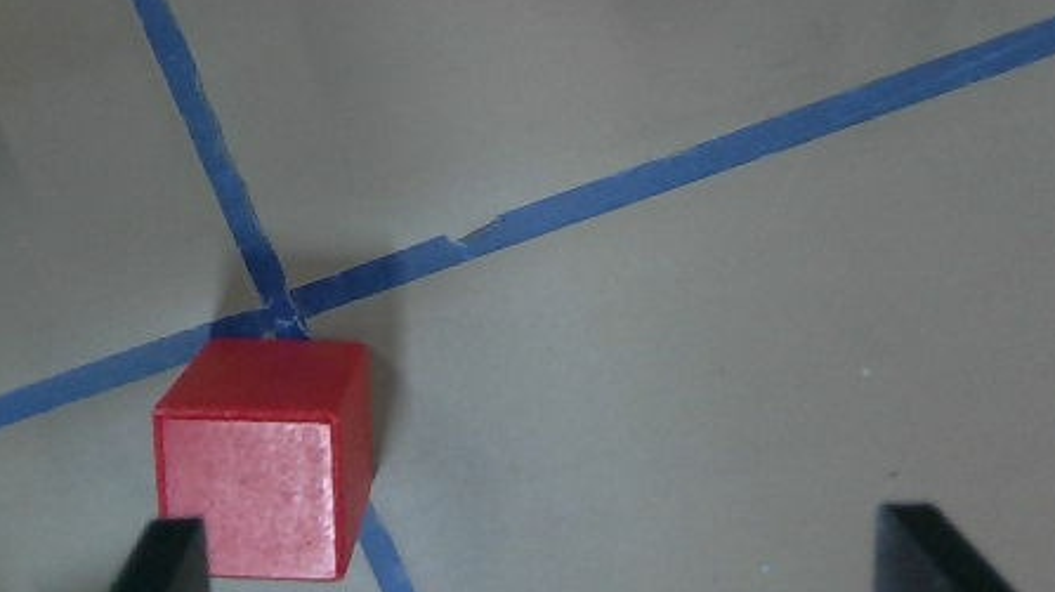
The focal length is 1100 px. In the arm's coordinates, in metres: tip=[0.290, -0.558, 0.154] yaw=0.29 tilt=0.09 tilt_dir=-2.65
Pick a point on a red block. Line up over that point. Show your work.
Red block: at (263, 423)
Spot straight below the gripper: (541, 266)
Error right in the picture ≈ -0.071 m
Error up in the picture ≈ -0.030 m
Picture right, in the arm's axes = (cos(yaw), sin(yaw)) = (cos(0.29), sin(0.29)) = (0.958, 0.286)
Picture up, in the arm's axes = (-sin(yaw), cos(yaw)) = (-0.286, 0.958)
Move = error right × picture right + error up × picture up = -0.071 × (0.958, 0.286) + (-0.030) × (-0.286, 0.958) = (-0.059, -0.049) m
Goal = tip + move = (0.290, -0.558) + (-0.059, -0.049) = (0.231, -0.607) m
Distance to move = √((-0.059)² + (-0.049)²) = 0.077 m
Lined up to begin with (within 0.02 m)? 0.077 ≥ 0.02, so no
